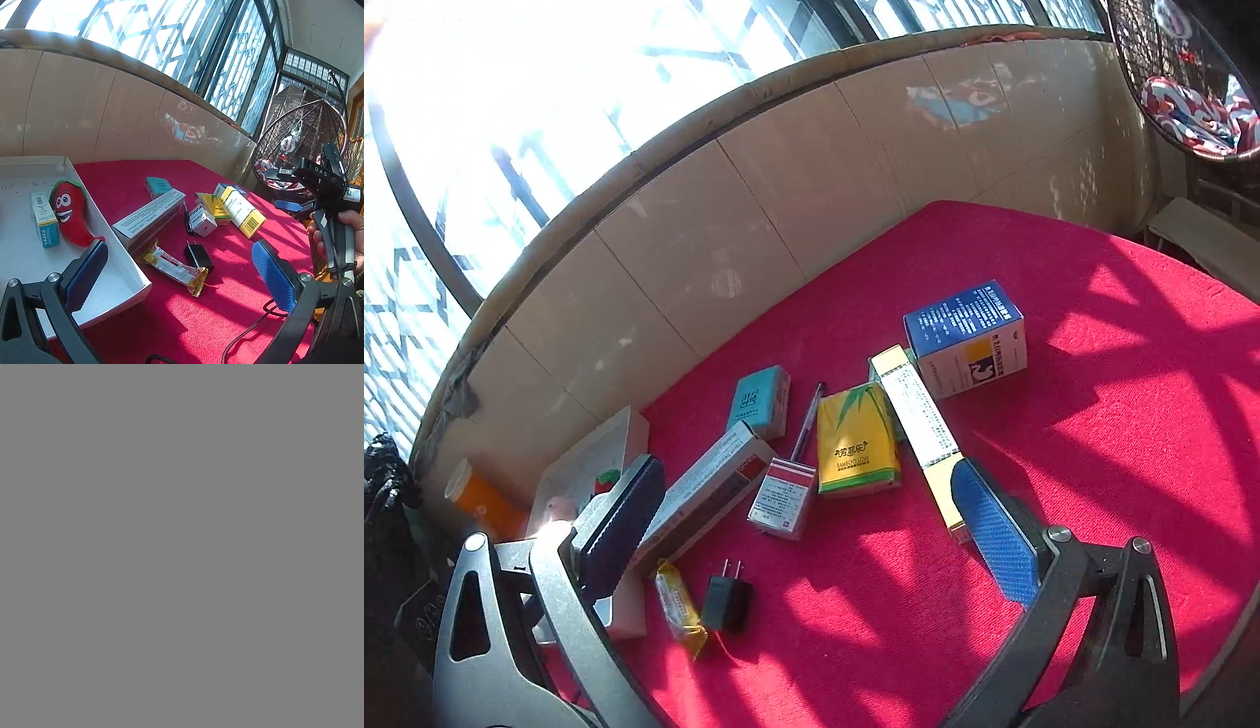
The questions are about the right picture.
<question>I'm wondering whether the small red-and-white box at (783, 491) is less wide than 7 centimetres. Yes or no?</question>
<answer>yes</answer>
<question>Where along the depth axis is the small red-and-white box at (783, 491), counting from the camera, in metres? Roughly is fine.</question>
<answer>That's 0.22 metres.</answer>
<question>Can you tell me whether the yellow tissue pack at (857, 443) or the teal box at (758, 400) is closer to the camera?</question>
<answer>The yellow tissue pack is closer.</answer>
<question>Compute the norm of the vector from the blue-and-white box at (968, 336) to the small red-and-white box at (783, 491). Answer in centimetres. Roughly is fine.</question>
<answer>Around 16 centimetres, point to point.</answer>
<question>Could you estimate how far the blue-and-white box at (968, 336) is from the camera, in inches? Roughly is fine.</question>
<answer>Its depth is about 8 inches.</answer>
